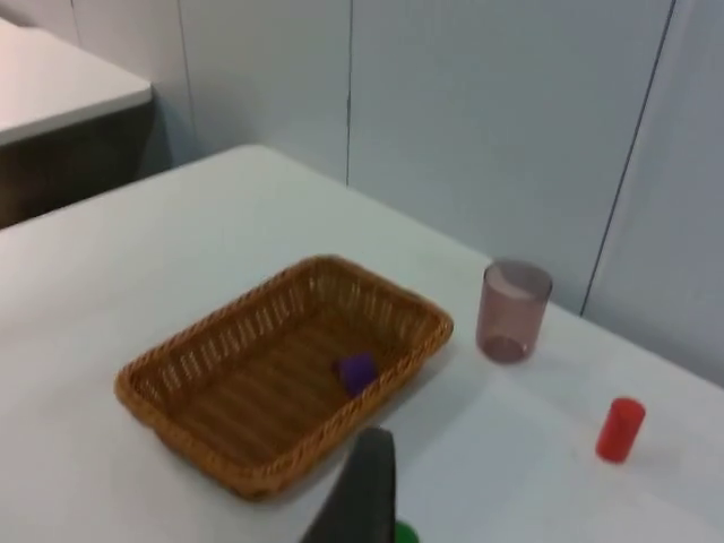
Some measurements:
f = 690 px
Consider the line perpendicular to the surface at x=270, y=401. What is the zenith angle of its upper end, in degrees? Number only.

1

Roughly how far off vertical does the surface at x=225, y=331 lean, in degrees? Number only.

16

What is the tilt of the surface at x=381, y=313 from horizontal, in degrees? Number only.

74

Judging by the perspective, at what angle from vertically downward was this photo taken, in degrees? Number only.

55

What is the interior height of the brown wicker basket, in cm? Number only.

6

